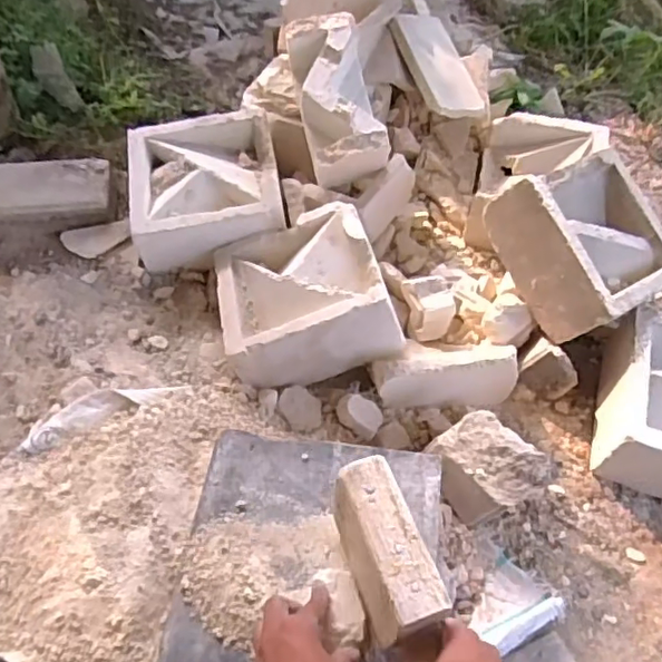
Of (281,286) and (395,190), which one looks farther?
(395,190)

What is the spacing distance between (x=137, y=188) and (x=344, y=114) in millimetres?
298

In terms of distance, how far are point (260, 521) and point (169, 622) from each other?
0.123 metres

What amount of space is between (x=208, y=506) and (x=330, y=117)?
0.530 meters

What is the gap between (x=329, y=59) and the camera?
0.898 meters

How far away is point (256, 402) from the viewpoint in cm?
78.8

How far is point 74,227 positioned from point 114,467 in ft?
1.331

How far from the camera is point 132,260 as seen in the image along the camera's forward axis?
0.933 meters

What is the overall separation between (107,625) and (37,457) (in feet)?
0.743

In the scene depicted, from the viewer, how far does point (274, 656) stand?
49.6 centimetres

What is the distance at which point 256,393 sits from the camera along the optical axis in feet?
2.617

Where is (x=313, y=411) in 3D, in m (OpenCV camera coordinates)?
(-0.021, 0.097, 0.793)

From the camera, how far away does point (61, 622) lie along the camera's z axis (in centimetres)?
58.9

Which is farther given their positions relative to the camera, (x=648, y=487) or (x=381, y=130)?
(x=381, y=130)

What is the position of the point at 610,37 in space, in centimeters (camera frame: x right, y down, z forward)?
(53.1, -55.8, 126.7)

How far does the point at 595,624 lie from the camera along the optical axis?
687 mm

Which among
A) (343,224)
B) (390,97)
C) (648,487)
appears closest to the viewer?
(648,487)

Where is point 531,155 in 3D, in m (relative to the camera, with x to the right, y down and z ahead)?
(0.314, -0.275, 1.041)

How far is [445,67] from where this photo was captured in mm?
1067

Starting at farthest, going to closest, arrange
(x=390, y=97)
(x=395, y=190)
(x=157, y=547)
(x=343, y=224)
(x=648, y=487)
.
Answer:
(x=390, y=97), (x=395, y=190), (x=343, y=224), (x=648, y=487), (x=157, y=547)

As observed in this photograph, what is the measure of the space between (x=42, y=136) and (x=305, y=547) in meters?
0.810

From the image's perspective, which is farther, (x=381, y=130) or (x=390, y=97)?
(x=390, y=97)

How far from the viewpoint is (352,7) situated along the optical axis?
3.524ft
